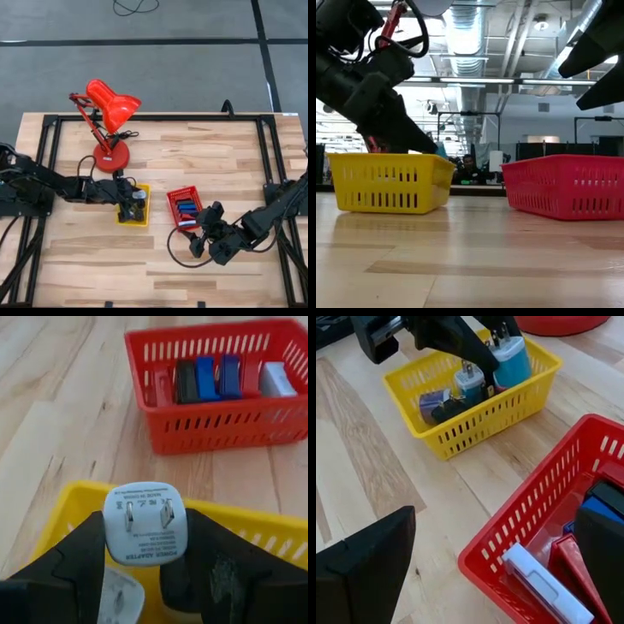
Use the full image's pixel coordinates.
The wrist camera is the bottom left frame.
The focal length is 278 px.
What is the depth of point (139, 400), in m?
0.18
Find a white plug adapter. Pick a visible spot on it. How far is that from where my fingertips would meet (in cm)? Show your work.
Where the fingertips would meet: at (146, 521), depth ≈ 11.0 cm
White plug adapter: at (144, 524), depth ≈ 9.7 cm
Forward = object depth − fingertip depth = 9.7 − 11.0 = -1.3 cm
Right of the fingertips ≈ -0.2 cm
Down from the fingertips ≈ -0.1 cm
Straight-line distance = √(forward² + right² + down²) = √((-1.3)² + (-0.2)² + (-0.1)²) = 1.3 cm
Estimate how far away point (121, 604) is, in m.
0.12
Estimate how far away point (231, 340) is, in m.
0.25
